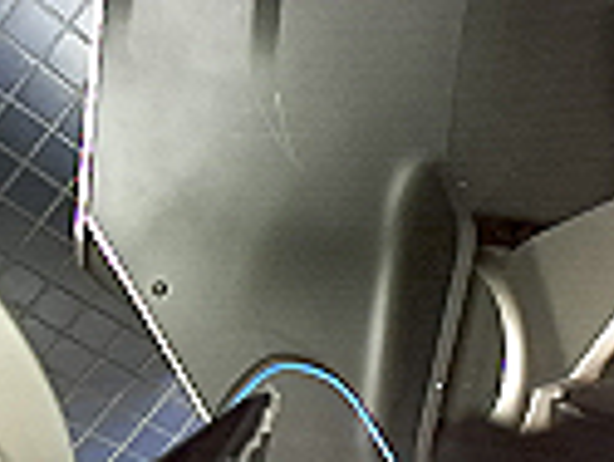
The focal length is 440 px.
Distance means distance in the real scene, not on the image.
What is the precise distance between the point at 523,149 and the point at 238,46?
0.230 m

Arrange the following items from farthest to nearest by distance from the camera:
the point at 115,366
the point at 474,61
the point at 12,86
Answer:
the point at 115,366 → the point at 12,86 → the point at 474,61

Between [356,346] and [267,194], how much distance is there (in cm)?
12.1

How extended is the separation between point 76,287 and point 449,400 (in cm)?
49.4

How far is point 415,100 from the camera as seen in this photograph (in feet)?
0.965

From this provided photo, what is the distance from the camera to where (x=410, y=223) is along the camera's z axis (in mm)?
290

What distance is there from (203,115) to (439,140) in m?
0.155

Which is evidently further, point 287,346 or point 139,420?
point 139,420

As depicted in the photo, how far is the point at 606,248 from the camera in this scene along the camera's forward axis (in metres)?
0.197

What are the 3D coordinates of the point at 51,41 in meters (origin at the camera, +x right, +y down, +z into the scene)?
(-0.291, -0.216, 0.516)

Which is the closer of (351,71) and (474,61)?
(351,71)

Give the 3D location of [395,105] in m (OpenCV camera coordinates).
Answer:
(0.059, -0.083, 0.292)

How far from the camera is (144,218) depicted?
0.269 m

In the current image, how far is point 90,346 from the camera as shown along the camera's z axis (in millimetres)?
600

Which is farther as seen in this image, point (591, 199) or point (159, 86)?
point (591, 199)

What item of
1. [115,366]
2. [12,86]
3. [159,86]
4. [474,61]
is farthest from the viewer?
[115,366]

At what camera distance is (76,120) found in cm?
53.7

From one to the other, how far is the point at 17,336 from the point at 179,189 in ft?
0.387

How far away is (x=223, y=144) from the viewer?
27.6 centimetres

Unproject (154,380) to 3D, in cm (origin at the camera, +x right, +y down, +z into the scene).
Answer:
(-21.7, 21.4, 62.9)

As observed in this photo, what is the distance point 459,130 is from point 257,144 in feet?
0.515

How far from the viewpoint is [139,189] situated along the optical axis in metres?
0.267

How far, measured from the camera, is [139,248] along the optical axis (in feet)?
0.881
